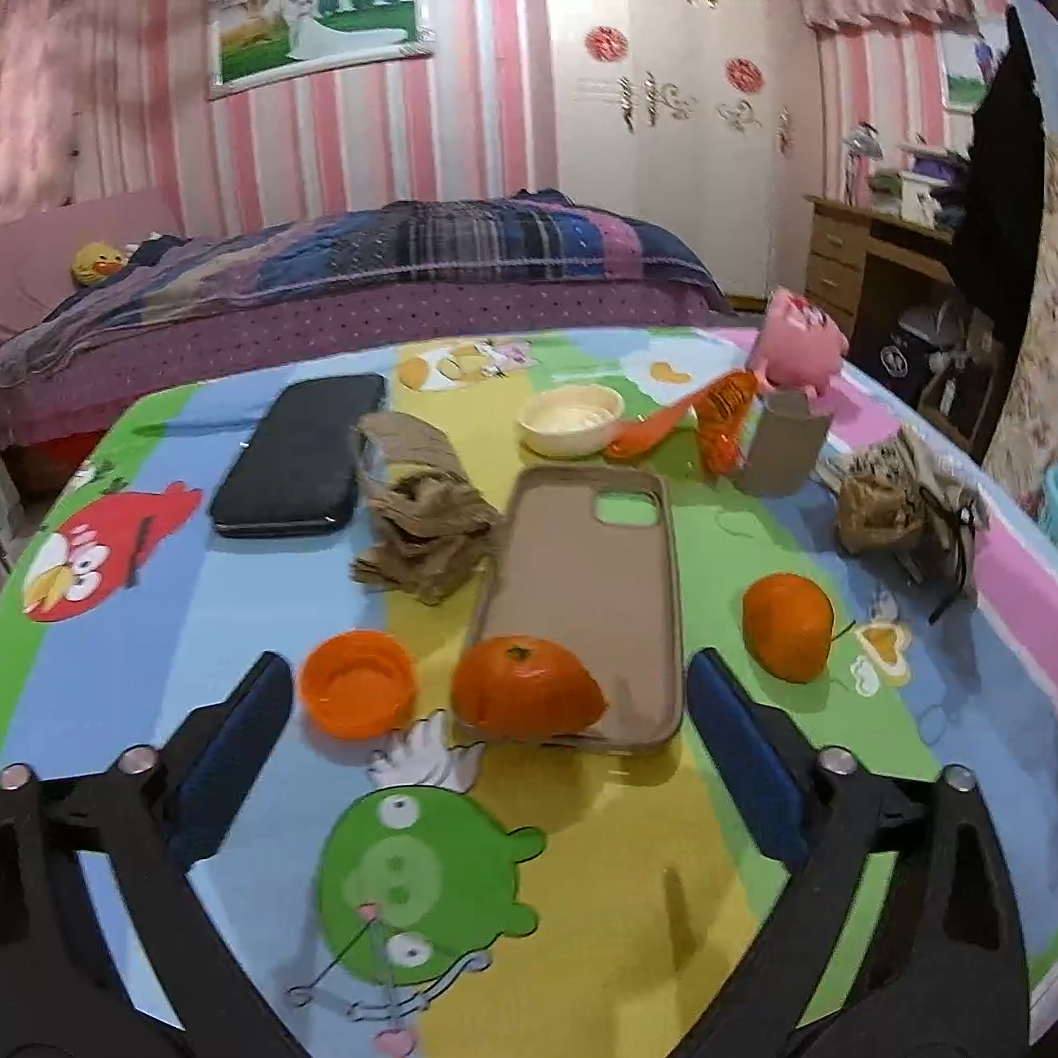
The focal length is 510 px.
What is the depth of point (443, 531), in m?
0.187
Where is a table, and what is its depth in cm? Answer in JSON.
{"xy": [177, 653], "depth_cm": 17.9}
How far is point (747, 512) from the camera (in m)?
0.231
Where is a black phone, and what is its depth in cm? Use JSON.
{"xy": [303, 457], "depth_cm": 26.6}
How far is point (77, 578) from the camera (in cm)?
21.4
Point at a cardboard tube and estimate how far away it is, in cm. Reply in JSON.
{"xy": [784, 445], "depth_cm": 21.8}
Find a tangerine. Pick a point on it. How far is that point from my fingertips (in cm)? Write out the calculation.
Where the fingertips would meet: at (484, 650), depth: about 13.1 cm
Tangerine: at (527, 689), depth: about 13.3 cm
Ahead = object depth - fingertip depth = 13.3 - 13.1 = 0.2 cm
Right of the fingertips: about 1.2 cm
Down from the fingertips: about 1.2 cm
Total distance = sqrt(ahead^2 + right^2 + down^2) = sqrt(0.2^2 + 1.2^2 + 1.2^2) = 1.7 cm
